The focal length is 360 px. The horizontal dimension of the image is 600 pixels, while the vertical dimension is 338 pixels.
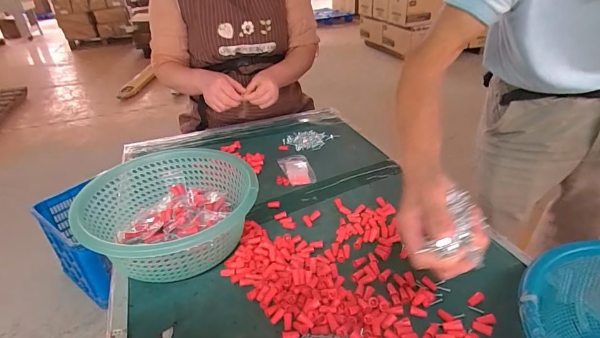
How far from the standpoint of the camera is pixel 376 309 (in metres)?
0.468

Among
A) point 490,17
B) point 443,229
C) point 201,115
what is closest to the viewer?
point 443,229

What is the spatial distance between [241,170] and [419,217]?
14.69 inches

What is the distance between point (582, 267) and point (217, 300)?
0.477 metres

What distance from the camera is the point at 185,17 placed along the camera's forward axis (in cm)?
97.1

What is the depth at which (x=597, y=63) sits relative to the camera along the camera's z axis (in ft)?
2.099

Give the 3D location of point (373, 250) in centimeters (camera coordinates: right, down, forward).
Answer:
(11.9, 13.2, 57.4)

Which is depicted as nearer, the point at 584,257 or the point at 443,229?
the point at 443,229

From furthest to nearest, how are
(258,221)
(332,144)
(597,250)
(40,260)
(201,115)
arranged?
(40,260), (201,115), (332,144), (258,221), (597,250)

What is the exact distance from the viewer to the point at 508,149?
0.797 meters

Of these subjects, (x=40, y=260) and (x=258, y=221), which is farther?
(x=40, y=260)

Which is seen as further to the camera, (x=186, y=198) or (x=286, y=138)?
(x=286, y=138)

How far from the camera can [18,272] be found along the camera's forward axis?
1886 millimetres

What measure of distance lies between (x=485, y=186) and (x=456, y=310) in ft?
1.659

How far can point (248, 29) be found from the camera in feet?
3.364

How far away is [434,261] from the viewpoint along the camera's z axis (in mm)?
322

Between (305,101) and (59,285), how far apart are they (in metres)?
1.702

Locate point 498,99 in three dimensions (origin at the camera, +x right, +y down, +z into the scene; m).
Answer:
(0.447, -0.156, 0.805)

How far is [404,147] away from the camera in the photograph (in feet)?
1.462

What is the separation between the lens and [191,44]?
3.441 feet

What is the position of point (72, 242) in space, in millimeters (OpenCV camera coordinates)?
(-854, 276, 1328)

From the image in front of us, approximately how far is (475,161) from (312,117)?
472 millimetres

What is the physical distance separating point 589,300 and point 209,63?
101.2 centimetres
